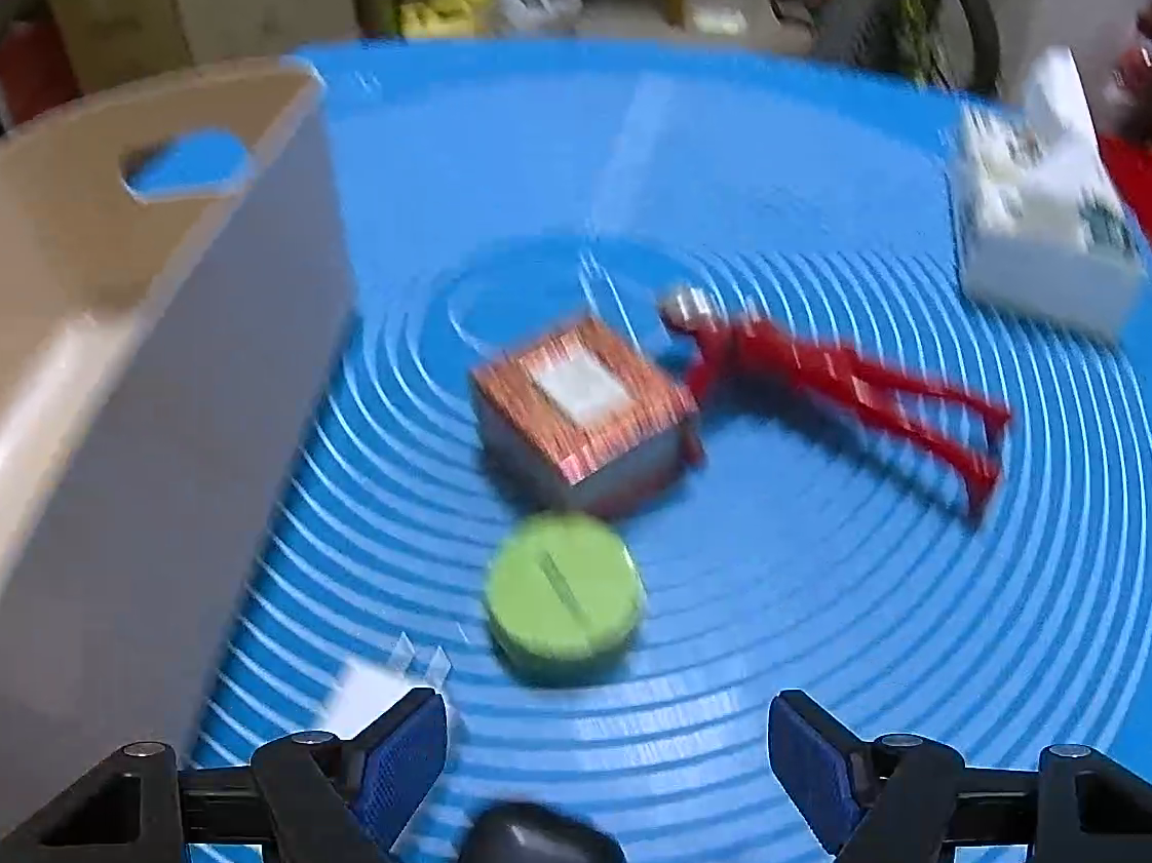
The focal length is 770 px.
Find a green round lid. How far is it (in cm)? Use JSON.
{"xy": [564, 594], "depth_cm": 22.4}
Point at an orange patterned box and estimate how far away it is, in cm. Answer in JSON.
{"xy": [584, 415], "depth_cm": 24.0}
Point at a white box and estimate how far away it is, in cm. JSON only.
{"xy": [1046, 220], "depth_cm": 29.1}
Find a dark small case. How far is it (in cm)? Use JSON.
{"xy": [543, 856], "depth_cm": 17.8}
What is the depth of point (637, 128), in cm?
41.8
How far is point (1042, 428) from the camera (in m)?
0.286
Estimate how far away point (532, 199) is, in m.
0.373
